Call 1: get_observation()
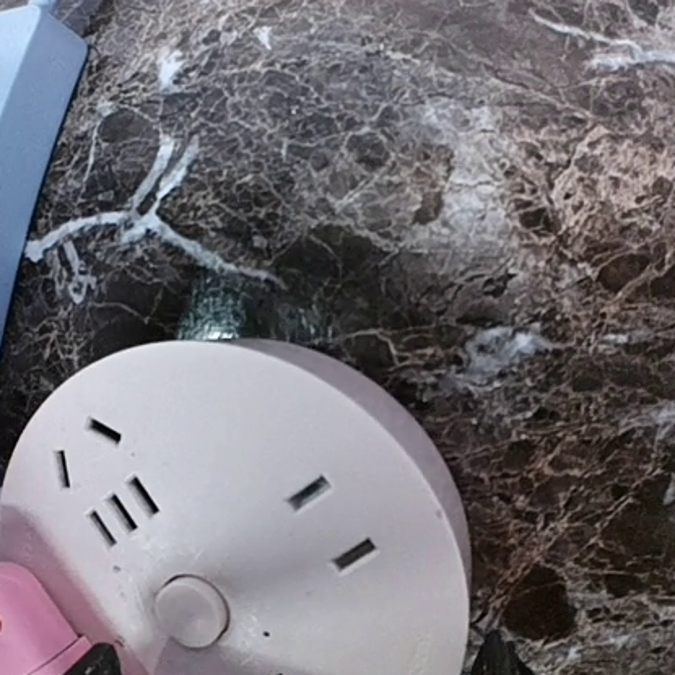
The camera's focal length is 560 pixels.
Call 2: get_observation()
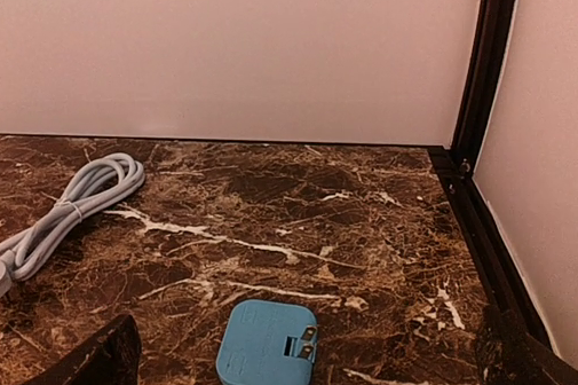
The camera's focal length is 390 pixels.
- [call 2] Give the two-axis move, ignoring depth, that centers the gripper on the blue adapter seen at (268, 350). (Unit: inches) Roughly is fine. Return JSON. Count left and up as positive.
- {"left_in": 1, "up_in": -5}
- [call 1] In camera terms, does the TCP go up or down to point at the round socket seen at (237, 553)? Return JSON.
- {"result": "up"}
